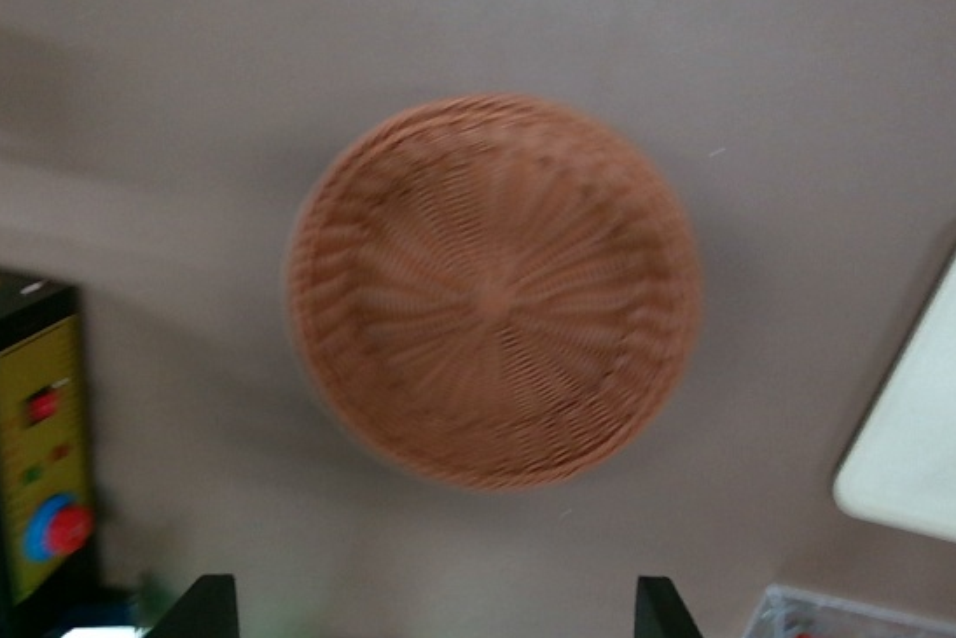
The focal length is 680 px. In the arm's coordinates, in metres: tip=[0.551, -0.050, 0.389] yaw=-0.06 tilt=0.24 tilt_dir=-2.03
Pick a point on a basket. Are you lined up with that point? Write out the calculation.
Basket: pixel (493, 291)
Spot straight below the gripper: (520, 249)
Error right in the image ≈ -0.021 m
Error up in the image ≈ -0.033 m
Image right, in the arm's axes = (cos(yaw), sin(yaw)) = (cos(-0.06), sin(-0.06)) = (0.998, -0.060)
Image up, in the arm's axes = (-sin(yaw), cos(yaw)) = (0.060, 0.998)
Move = error right × image right + error up × image up = -0.021 × (0.998, -0.060) + (-0.033) × (0.060, 0.998) = (-0.023, -0.032) m
Target = tip + move = (0.551, -0.050) + (-0.023, -0.032) = (0.528, -0.082) m
Length of the move = √((-0.023)² + (-0.032)²) = 0.039 m
Lined up (within 0.02 m)? 0.039 ≥ 0.02, so no
